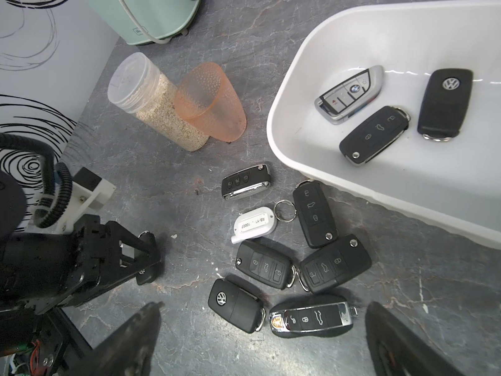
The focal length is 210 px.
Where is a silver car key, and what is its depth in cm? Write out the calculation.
Pixel: (339, 103)
Opposite edges: (344, 80), (362, 107)
Size in the image = √((362 - 344)² + (107 - 80)²) = 32 px
True size ≈ 3.8 cm
Distance = focal length × true size / size in the image = 210 × 3.8 / 32 = 24.9 cm
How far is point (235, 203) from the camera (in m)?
0.281
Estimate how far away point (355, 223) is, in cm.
21.4
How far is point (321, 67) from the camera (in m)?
0.247
